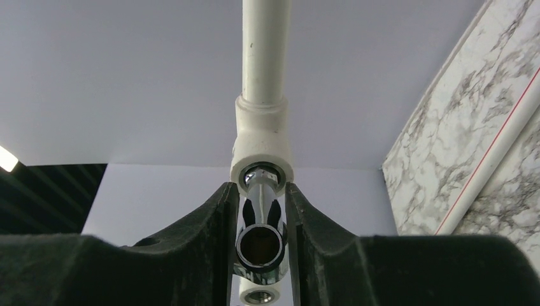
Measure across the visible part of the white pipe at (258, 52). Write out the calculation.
Real size ≈ 2.3 cm
Edges: (242, 52), (285, 52)
Apparent size = 285 − 242 = 43 px
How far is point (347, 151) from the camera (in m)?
0.872
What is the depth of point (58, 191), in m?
2.307
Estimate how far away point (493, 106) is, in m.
0.456
